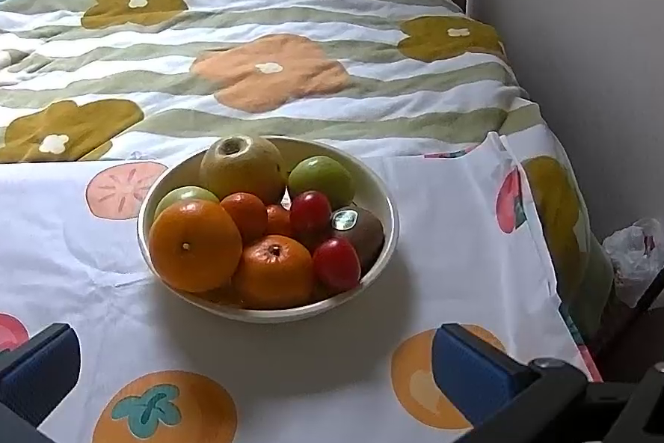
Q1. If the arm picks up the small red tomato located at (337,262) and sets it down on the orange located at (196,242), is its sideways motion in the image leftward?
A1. yes

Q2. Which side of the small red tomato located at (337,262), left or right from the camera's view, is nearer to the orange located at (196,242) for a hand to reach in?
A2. left

